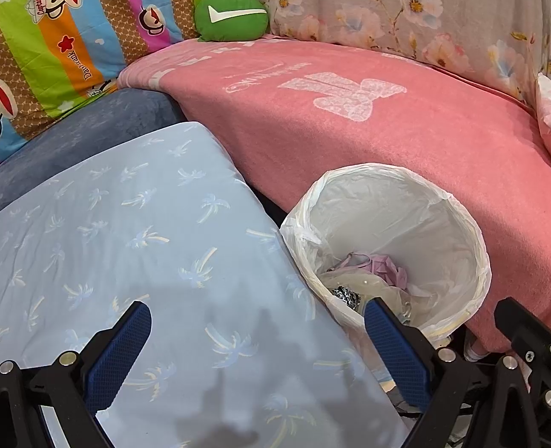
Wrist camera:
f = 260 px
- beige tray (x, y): beige tray not found
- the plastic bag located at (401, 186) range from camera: 0.353 m
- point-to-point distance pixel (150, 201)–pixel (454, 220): 0.433 m
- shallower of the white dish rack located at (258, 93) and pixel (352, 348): not visible
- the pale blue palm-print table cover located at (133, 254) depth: 0.285 m
